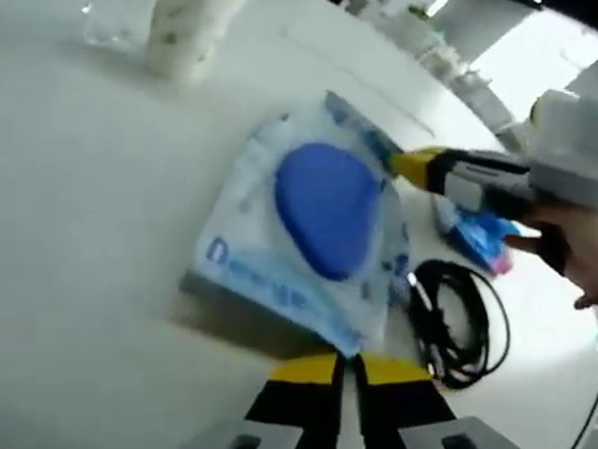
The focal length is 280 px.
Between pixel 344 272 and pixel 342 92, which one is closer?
pixel 344 272

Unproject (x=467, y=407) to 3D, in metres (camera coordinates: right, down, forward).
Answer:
(0.116, 0.134, 0.146)

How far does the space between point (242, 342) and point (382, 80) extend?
1.476 feet

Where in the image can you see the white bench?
(56, 214)

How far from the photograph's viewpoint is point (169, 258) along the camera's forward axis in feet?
0.39

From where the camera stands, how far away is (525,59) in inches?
89.85

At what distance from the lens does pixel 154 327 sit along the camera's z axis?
0.325 ft

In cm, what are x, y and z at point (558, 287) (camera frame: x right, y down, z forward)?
(61.6, 15.2, 45.0)

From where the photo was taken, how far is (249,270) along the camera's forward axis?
4.72 inches

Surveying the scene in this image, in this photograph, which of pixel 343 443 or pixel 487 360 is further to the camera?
pixel 487 360

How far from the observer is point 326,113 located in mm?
226

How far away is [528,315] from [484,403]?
202mm

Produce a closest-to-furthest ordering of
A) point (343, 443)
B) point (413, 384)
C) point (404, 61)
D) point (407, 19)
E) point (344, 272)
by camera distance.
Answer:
1. point (413, 384)
2. point (343, 443)
3. point (344, 272)
4. point (404, 61)
5. point (407, 19)

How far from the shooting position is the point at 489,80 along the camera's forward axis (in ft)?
6.51

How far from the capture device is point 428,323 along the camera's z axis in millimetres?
158

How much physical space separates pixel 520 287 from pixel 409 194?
0.777ft

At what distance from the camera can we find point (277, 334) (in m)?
0.12
